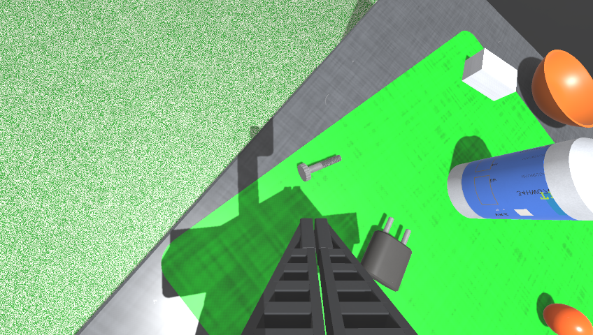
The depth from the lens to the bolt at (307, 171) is 0.166m.
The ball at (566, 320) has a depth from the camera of 0.199m.
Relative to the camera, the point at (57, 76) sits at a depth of 0.825m.
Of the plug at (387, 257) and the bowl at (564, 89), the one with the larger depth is the bowl.
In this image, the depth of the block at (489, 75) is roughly 0.241m.
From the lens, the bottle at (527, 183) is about 0.160m away.
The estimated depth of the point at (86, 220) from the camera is 0.760m.
